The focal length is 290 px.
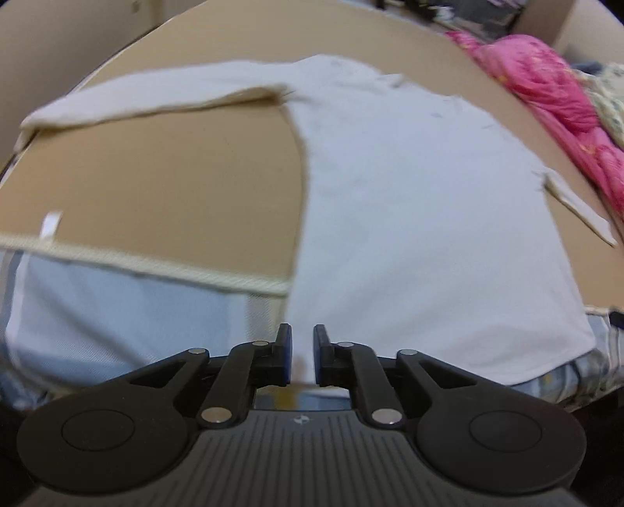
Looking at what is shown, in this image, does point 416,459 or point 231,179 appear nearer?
point 416,459

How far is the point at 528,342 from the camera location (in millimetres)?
193

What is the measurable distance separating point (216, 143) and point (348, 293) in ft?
0.604

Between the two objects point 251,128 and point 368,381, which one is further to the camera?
point 251,128

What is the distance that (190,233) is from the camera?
0.203m

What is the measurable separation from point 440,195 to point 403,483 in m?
0.278

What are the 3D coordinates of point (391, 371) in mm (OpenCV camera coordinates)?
(29, 38, 91)

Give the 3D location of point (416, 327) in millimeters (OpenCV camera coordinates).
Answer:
(77, 49, 192)

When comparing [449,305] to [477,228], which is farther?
[477,228]

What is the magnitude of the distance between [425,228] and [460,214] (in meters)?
0.055

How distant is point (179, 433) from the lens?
50mm

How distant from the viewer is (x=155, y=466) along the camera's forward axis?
0.039 m

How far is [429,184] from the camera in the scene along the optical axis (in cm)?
27.3

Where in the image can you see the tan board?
(164, 175)

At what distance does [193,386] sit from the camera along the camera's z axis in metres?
0.076

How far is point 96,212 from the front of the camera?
19.3 centimetres

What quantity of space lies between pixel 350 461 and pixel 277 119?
305 millimetres

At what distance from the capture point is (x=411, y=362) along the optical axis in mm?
89
